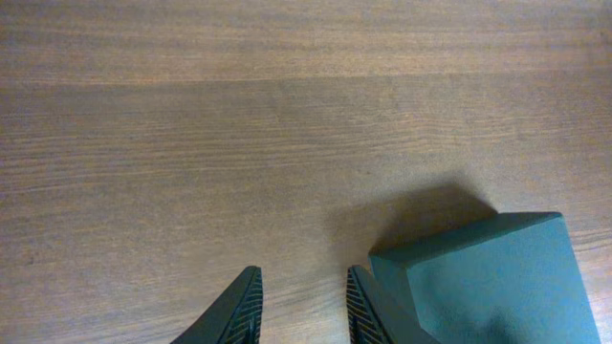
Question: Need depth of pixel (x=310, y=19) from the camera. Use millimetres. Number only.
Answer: 389

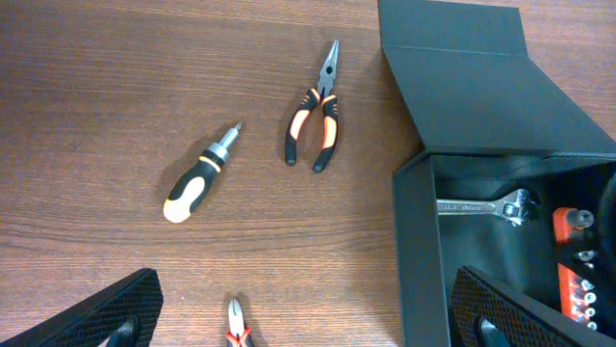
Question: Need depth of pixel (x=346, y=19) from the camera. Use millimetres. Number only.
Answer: 395

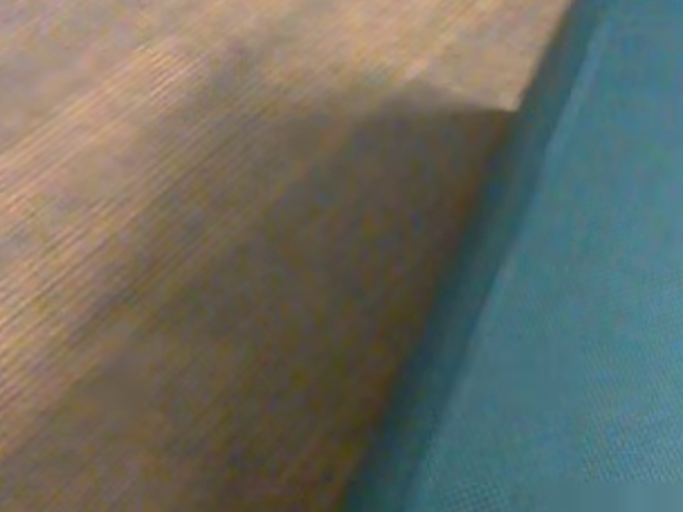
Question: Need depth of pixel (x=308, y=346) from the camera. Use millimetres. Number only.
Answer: 192

